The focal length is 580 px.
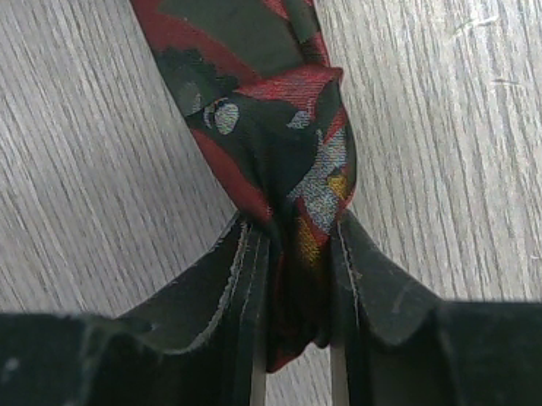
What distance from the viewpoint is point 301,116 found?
119mm

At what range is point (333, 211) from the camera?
4.86 inches

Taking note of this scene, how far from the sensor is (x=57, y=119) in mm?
147

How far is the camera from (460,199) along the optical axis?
149 millimetres

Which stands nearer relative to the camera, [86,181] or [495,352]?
[495,352]

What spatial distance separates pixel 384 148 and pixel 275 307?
0.163 feet

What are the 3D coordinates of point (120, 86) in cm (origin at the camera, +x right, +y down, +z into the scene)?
(-3.7, -2.9, 14.3)

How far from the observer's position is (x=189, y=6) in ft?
0.408

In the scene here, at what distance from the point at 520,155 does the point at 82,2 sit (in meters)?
0.116

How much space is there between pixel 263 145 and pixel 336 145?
16 millimetres

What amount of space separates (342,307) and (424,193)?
0.074 m

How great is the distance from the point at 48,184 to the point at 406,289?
0.341 feet

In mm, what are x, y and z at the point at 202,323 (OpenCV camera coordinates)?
(-9, 15, 76)

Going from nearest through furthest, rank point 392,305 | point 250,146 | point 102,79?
point 392,305, point 250,146, point 102,79

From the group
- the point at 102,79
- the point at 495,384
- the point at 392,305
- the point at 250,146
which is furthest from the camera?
the point at 102,79

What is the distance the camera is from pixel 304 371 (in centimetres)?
17.1

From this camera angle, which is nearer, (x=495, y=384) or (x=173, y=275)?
(x=495, y=384)

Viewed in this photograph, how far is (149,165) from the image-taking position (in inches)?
5.93

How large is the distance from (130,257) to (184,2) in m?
0.072

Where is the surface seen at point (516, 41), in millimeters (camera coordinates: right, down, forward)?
(60, -39, 133)

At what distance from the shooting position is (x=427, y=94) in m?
0.139

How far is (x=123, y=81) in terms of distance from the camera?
14.3cm

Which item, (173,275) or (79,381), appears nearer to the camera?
(79,381)
